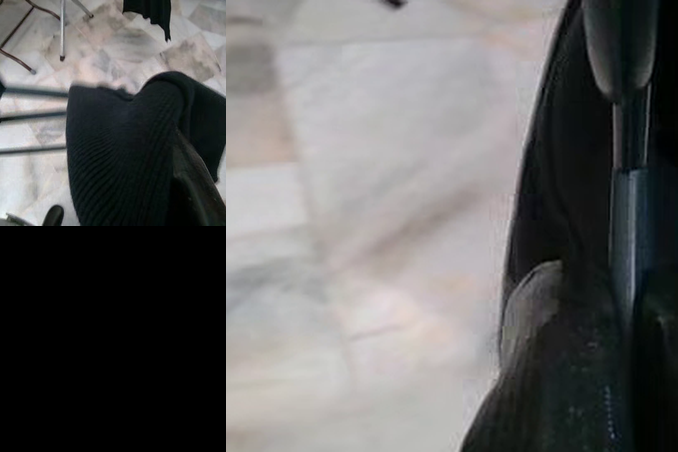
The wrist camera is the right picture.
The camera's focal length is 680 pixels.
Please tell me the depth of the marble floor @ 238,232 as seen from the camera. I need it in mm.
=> Roughly 974 millimetres.
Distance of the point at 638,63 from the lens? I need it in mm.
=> It's about 79 millimetres away.
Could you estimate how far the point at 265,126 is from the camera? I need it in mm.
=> Depth: 1048 millimetres.
